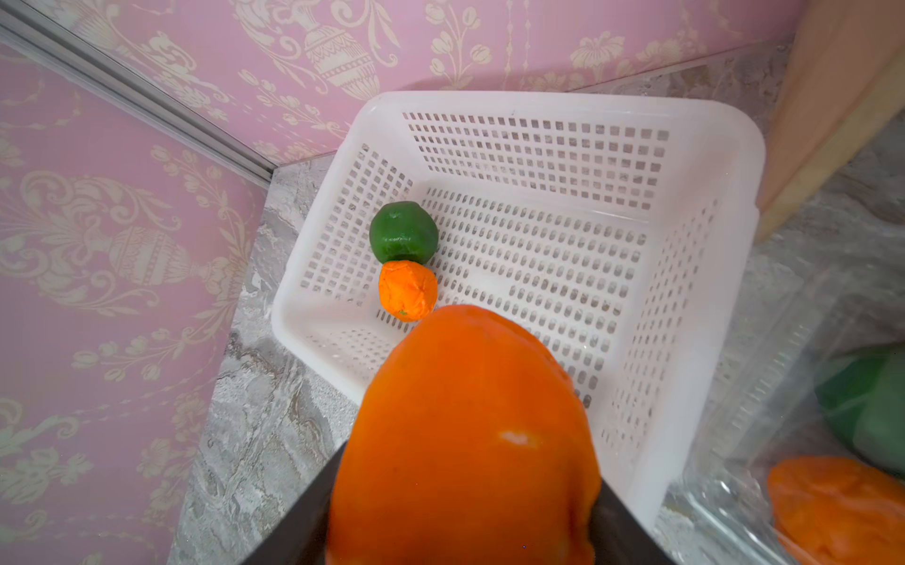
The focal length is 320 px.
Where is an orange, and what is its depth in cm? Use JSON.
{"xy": [465, 430], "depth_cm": 6.8}
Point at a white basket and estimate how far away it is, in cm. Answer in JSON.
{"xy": [539, 102], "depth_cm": 25.3}
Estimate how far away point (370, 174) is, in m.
0.370
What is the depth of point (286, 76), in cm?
42.2
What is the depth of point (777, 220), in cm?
21.6
